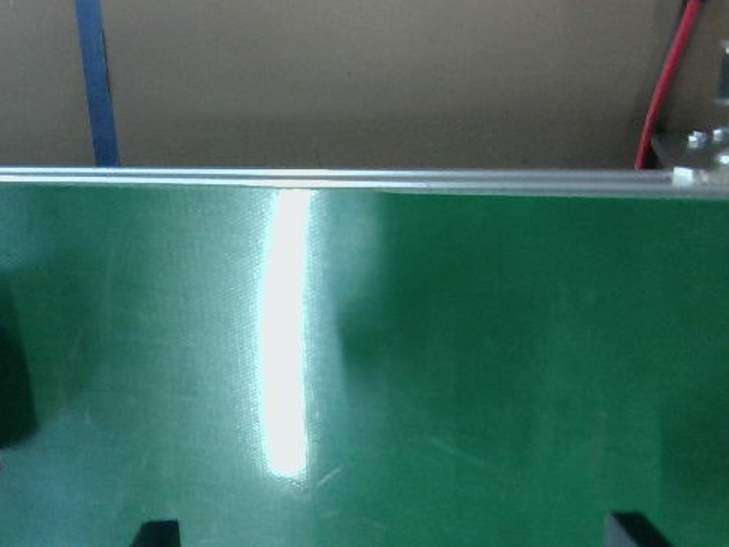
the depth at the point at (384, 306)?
6.5 in
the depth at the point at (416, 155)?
8.7 in
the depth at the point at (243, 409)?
7.3 in
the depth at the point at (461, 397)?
6.6 in
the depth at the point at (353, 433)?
7.0 in
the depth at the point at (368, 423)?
6.9 in
